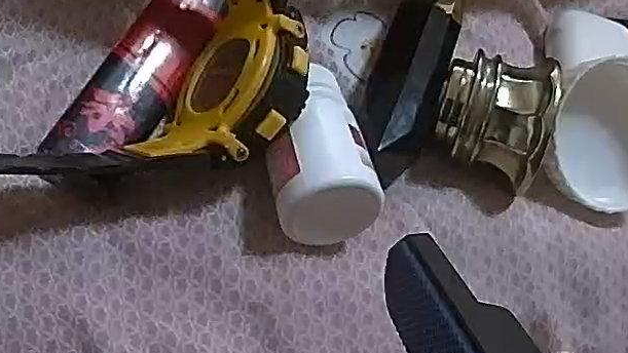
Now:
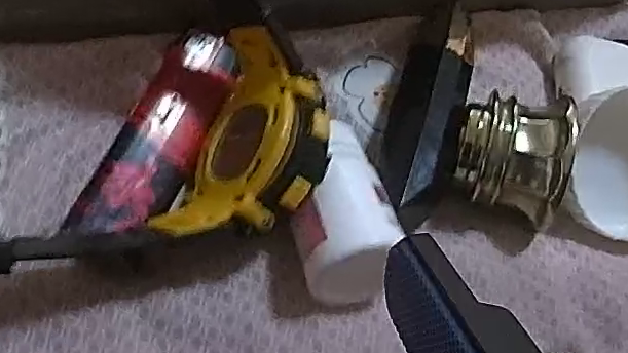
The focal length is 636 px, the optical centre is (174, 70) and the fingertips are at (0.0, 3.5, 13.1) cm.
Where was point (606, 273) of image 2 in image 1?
[587, 245]
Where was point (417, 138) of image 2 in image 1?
[400, 89]
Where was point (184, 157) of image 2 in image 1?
[166, 89]
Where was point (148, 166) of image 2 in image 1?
[129, 95]
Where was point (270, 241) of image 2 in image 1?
[245, 175]
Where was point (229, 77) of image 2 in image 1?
[216, 17]
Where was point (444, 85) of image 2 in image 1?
[430, 41]
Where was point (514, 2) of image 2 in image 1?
out of view
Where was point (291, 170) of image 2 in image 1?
[267, 103]
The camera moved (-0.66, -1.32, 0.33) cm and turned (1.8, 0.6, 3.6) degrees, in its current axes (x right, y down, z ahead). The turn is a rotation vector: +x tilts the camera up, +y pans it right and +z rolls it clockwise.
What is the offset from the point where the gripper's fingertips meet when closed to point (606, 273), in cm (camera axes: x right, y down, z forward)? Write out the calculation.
In image 1: (587, 245)
Lens distortion: too large to triangulate
Depth ≈ 16.3 cm
Right of the camera ≈ 14.0 cm
Down from the camera ≈ 6.6 cm
Offset = (right, down, depth) - fingertips = (14.0, 6.6, 16.3) - (0.0, 3.5, 13.1) = (14.0, 3.1, 3.2) cm
Between the fingers? no
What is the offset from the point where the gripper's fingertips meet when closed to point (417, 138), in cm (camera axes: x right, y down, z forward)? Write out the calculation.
In image 1: (400, 89)
Lens distortion: too large to triangulate
Depth ≈ 17.7 cm
Right of the camera ≈ 7.2 cm
Down from the camera ≈ 2.0 cm
Offset = (right, down, depth) - fingertips = (7.2, 2.0, 17.7) - (0.0, 3.5, 13.1) = (7.2, -1.5, 4.6) cm
Between the fingers? no
